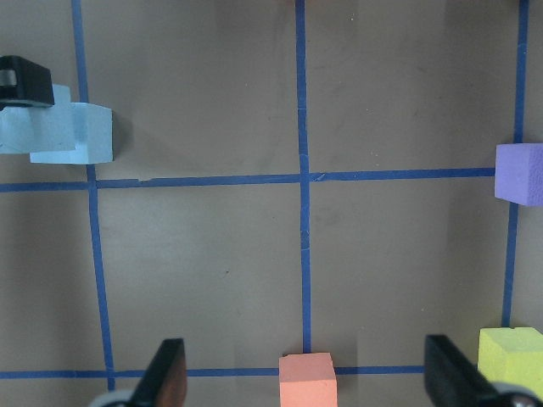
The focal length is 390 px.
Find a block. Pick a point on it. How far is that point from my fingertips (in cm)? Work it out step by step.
Where the fingertips would meet: pixel (302, 346), depth ≈ 16.0 cm
Block: pixel (308, 385), depth ≈ 41.8 cm
Forward = object depth - fingertip depth = 41.8 - 16.0 = 25.8 cm
Right of the fingertips ≈ 2.6 cm
Down from the fingertips ≈ 13.4 cm
Total distance = √(forward² + right² + down²) = √(25.8² + 2.6² + 13.4²) = 29.2 cm
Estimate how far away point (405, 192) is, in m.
0.446
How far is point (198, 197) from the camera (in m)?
0.453
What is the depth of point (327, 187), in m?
0.448
